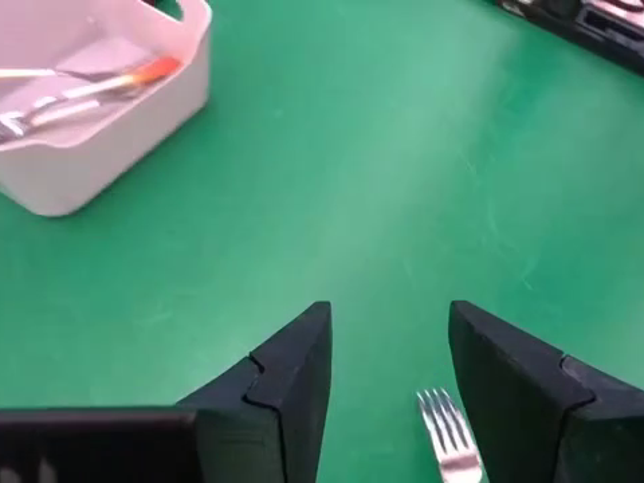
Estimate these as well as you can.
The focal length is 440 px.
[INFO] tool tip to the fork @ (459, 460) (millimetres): 202
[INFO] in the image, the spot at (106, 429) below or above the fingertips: below
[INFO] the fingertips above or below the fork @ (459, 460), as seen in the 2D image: above
